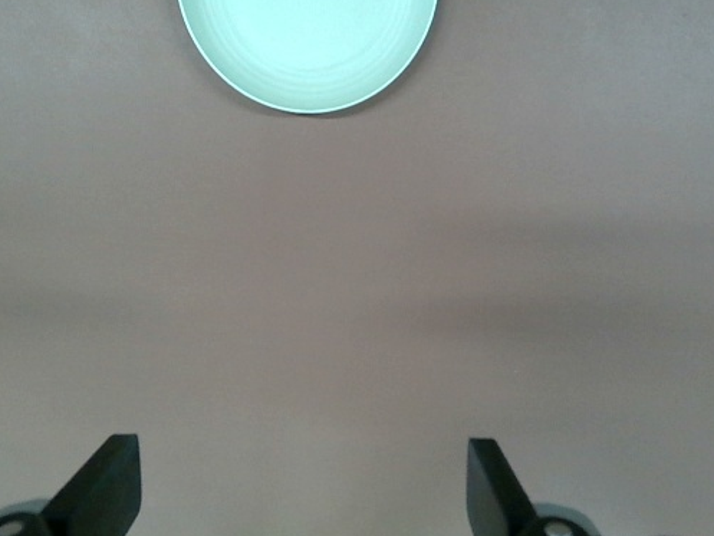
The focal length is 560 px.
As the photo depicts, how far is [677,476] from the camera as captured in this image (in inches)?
25.43

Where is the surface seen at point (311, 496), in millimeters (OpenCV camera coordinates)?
(-53, 260, 641)

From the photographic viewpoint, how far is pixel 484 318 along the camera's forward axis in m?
0.584

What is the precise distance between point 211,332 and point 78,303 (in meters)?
0.140

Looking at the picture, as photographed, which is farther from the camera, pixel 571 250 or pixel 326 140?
pixel 571 250

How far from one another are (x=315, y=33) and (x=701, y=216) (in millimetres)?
421

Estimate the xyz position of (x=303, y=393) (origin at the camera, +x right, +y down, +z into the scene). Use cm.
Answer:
(-5.8, 13.4, 60.2)

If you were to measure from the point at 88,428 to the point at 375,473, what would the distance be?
32.2cm

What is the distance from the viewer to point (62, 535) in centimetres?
11.3

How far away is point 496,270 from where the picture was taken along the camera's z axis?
56.9 cm

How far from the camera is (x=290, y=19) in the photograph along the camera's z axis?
1.605ft

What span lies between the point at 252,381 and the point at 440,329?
0.681 feet

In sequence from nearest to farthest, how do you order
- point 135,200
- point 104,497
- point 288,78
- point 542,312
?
point 104,497 < point 288,78 < point 135,200 < point 542,312

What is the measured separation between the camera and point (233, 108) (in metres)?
0.515

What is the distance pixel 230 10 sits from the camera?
483 millimetres

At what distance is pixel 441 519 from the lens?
656 millimetres

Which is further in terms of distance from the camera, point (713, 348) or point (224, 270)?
point (713, 348)

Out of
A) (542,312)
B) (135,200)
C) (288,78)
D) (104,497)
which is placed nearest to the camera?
(104,497)

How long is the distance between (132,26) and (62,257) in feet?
0.779

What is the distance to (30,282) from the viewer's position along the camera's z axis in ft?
1.831

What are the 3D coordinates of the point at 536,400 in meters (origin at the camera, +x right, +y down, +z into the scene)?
(0.195, 0.144, 0.613)

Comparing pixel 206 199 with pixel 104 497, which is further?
pixel 206 199

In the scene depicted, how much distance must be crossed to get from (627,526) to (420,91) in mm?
555
